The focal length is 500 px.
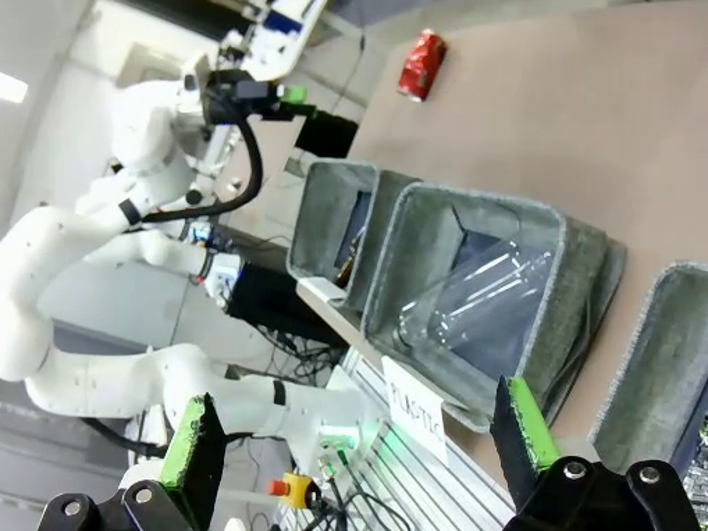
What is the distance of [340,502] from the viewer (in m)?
0.894

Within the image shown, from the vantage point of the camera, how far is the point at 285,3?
2.381m

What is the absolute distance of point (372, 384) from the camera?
0.991 metres

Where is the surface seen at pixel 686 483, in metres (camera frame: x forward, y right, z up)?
(0.304, 0.256, -0.164)

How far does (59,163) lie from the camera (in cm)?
426.4

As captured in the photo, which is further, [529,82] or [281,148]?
[281,148]

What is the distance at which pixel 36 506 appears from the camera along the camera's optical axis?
278.5 cm

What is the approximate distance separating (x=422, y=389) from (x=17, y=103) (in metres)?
4.350

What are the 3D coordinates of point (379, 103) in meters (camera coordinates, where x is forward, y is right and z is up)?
(1.046, 0.054, 0.345)

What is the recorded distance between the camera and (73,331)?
411.6cm

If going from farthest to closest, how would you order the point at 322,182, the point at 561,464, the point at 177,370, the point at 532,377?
the point at 322,182, the point at 177,370, the point at 532,377, the point at 561,464

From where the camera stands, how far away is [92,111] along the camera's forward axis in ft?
14.281

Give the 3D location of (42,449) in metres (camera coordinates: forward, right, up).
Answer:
(3.176, -2.367, -1.392)

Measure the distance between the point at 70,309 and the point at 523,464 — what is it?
15.676 feet

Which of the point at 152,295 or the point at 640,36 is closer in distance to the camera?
the point at 640,36

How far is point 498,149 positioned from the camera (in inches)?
26.61

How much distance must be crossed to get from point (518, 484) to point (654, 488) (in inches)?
1.38

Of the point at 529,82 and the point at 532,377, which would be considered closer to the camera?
the point at 532,377

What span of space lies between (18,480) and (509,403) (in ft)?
12.964

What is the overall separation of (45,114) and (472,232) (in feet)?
16.012

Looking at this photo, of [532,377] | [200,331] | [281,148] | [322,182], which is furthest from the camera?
[200,331]

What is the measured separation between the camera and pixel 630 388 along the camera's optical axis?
0.347 metres

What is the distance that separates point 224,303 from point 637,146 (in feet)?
5.314
